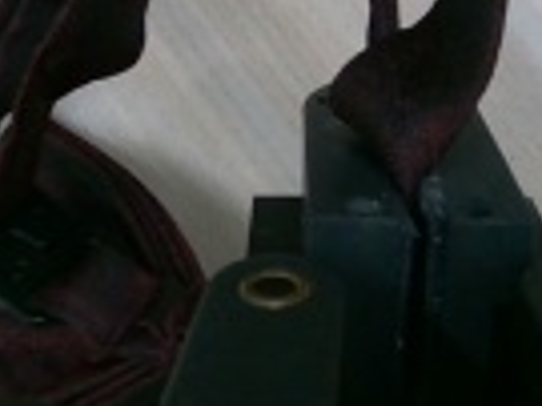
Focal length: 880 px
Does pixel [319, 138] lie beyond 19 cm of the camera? no
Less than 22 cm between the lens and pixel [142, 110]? yes
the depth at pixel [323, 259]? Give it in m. 0.083 m
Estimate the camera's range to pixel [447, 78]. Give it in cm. 9.1 cm
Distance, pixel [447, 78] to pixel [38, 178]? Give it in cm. 9.8 cm
